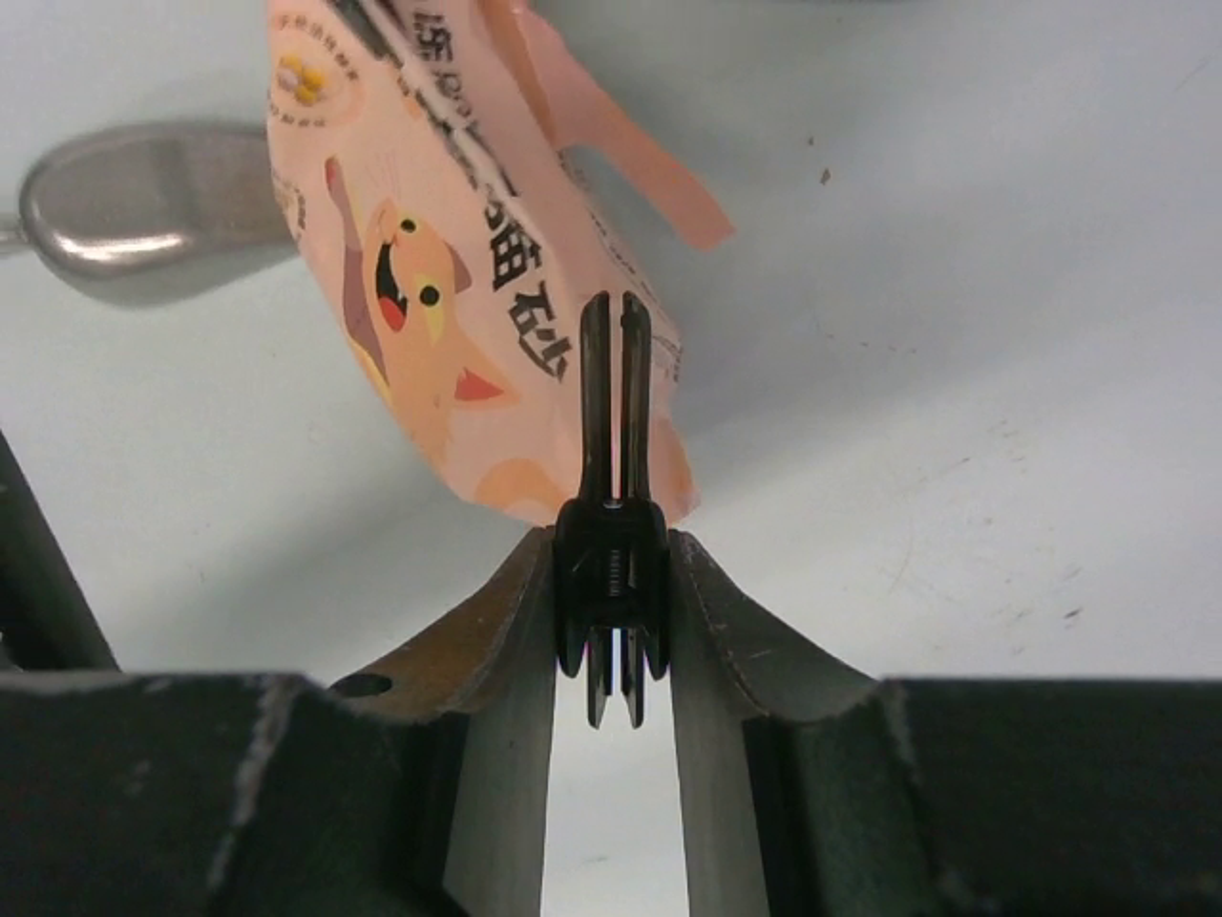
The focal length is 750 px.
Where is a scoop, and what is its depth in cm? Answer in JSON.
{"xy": [142, 211], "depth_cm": 32.7}
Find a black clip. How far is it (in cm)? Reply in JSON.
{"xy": [613, 554], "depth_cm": 14.5}
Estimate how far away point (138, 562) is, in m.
0.37
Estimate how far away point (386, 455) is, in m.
0.37
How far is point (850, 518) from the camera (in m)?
0.40
